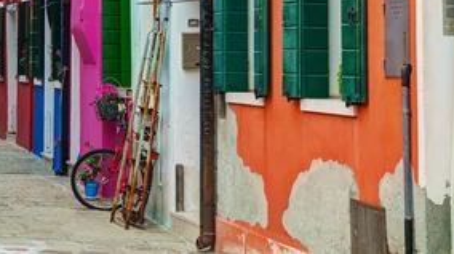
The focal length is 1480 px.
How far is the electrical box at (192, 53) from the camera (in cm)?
1414.1
